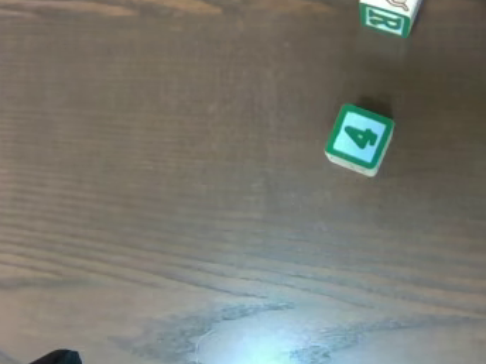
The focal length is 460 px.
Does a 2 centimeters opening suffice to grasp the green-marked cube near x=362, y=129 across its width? no
